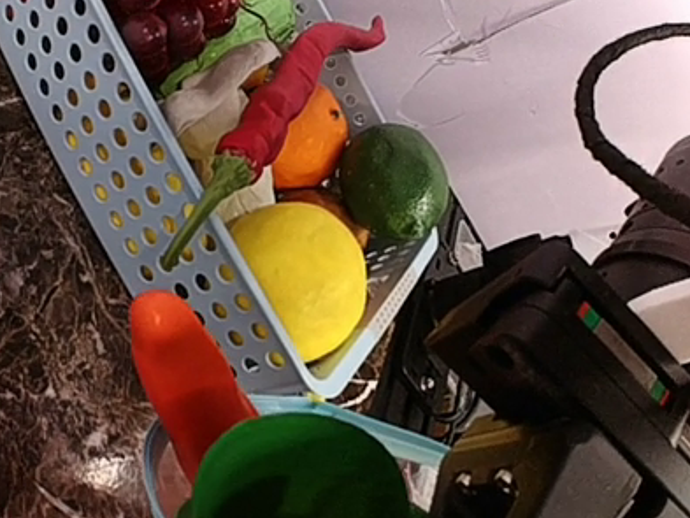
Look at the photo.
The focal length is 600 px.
point (236,118) depth - 27.0 cm
point (564,482) camera depth - 10.6 cm
estimated 3D distance, point (634,350) to point (160,76) - 23.2 cm
additional distance point (480,185) beyond point (631,388) - 60.8 cm
